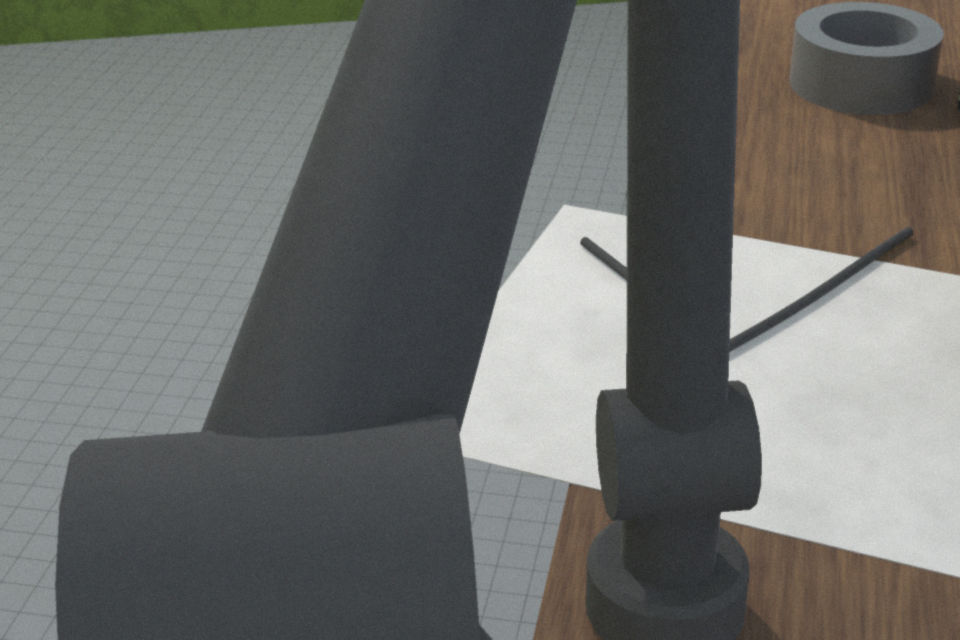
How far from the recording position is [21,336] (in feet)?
7.994

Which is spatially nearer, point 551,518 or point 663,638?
point 663,638

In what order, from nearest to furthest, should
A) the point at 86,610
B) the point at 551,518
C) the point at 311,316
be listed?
the point at 86,610 → the point at 311,316 → the point at 551,518

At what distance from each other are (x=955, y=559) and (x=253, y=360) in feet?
1.849

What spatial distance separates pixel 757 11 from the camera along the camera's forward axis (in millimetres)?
1352

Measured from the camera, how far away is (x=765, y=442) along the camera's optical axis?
0.818 m

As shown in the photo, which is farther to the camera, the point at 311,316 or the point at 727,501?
the point at 727,501

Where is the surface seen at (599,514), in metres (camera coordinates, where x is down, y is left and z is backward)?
(0.099, -0.061, -0.771)

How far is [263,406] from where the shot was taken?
24.6 centimetres

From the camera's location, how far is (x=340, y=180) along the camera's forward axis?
273mm

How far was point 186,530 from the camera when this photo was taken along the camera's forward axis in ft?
0.737

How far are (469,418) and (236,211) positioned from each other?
2.008 m

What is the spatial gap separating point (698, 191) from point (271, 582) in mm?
399

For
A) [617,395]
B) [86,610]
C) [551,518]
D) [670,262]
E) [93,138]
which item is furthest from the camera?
[93,138]

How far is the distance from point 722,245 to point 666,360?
0.173ft

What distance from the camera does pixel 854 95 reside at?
116.1 cm

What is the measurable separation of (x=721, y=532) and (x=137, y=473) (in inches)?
19.90

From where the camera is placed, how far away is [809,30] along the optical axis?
118.6cm

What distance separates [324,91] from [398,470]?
305.8 cm

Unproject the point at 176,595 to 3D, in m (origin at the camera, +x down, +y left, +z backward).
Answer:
(0.040, 0.044, -0.221)

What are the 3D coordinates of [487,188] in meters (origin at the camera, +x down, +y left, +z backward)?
(-0.024, -0.001, -0.279)

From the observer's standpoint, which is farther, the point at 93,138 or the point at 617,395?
the point at 93,138

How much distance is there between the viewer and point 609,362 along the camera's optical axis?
2.903 feet
